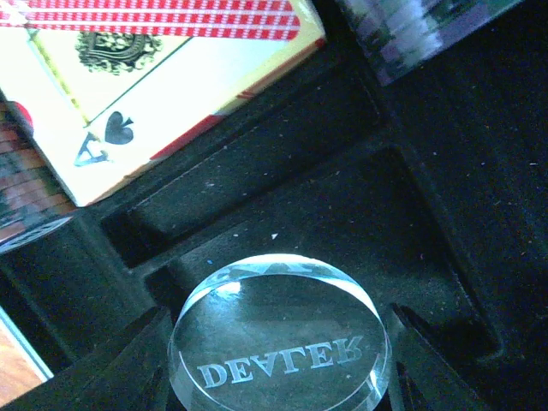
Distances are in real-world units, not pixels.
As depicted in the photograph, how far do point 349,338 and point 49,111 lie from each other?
0.107m

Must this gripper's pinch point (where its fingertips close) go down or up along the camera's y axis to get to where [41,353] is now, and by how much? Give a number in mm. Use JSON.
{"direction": "down", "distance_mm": 21}

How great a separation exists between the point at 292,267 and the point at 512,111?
7.2cm

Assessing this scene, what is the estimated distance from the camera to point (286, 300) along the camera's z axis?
86 mm

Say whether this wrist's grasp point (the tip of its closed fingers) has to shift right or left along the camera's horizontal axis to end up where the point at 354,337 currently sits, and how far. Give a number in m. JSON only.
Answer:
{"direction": "right", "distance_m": 0.020}

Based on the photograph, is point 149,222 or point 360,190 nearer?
point 360,190

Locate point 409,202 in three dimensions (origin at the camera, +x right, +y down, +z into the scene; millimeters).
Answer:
(41, -1, 101)

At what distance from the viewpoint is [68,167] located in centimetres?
10.2

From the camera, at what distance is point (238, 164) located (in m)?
0.112

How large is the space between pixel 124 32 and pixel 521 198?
11.7 centimetres

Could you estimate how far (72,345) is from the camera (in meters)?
0.127

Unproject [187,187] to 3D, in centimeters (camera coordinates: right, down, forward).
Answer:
(-3.1, -0.6, 11.8)

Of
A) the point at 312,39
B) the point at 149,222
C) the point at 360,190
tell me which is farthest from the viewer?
the point at 149,222

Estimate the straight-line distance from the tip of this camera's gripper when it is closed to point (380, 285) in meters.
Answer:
0.038

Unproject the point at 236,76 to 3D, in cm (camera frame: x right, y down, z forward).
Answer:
(-1.0, -3.2, 8.4)

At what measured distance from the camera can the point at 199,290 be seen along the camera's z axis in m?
0.091

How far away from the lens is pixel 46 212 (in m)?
0.104

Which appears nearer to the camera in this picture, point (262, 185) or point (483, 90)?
point (483, 90)

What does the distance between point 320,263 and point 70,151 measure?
8.1 cm

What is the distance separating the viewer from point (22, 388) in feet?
0.612

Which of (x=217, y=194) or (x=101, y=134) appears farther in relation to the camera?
(x=217, y=194)

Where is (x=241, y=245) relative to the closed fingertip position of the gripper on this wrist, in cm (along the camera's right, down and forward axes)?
(-1.3, -2.0, 2.3)

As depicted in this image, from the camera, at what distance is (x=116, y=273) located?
0.446ft

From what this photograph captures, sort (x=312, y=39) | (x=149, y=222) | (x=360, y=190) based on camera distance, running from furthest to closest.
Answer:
(x=149, y=222), (x=360, y=190), (x=312, y=39)

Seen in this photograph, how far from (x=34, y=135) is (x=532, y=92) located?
5.59 inches

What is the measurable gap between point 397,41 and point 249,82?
0.116 feet

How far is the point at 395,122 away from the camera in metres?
0.091
